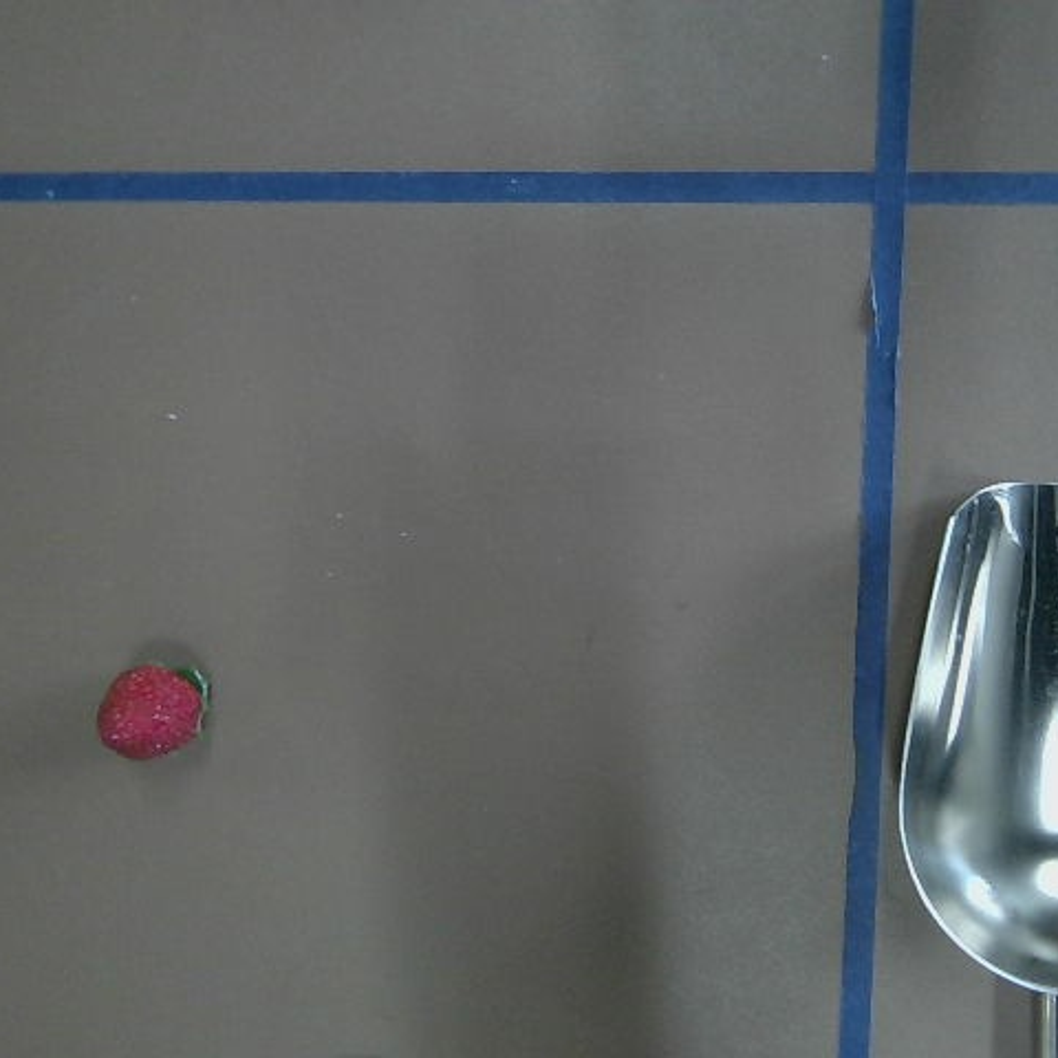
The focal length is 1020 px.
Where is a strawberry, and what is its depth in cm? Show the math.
Pixel: (153, 710)
Edge pixels: (146, 758), (158, 667)
Apparent size = sqrt((158 - 146)^2 + (758 - 667)^2) = 92 px
Actual size: about 3.0 cm
Depth = focal length * actual size / apparent size = 1020 * 3.0 / 92 = 33.3 cm
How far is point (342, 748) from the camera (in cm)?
35.5
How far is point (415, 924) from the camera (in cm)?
35.4
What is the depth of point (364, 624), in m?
0.352
